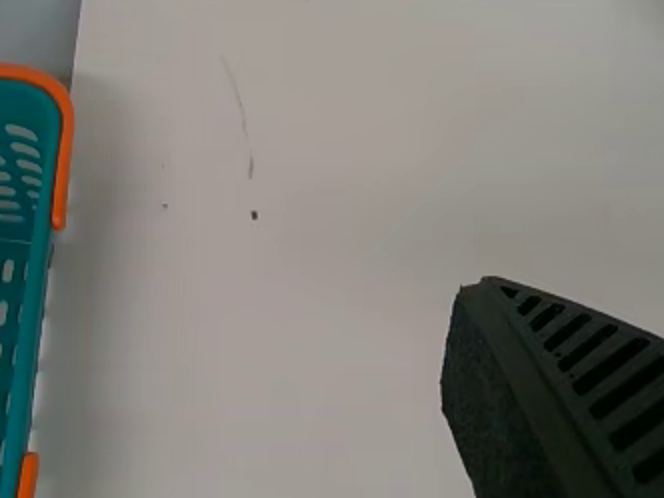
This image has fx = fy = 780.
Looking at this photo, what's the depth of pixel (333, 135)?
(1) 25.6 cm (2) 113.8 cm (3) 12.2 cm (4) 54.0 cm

(4) 54.0 cm

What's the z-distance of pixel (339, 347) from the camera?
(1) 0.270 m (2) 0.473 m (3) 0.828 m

(2) 0.473 m

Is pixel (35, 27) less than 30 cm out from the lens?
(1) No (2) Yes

(1) No

